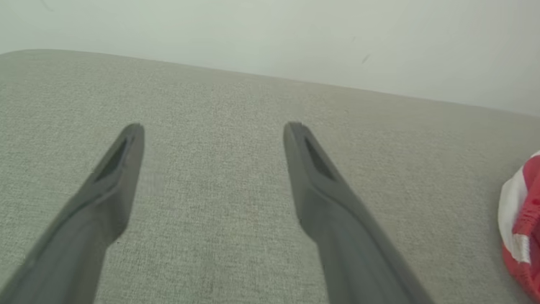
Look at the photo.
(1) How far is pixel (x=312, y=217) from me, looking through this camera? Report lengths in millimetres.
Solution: approx. 92 mm
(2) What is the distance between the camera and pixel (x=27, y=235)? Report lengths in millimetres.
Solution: approx. 200 mm
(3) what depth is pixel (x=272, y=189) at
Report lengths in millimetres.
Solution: approx. 280 mm
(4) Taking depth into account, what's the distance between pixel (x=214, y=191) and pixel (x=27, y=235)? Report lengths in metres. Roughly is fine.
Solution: approx. 0.13 m
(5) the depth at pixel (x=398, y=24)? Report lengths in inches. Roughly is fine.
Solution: approx. 25 in
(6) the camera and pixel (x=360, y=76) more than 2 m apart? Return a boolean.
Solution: false
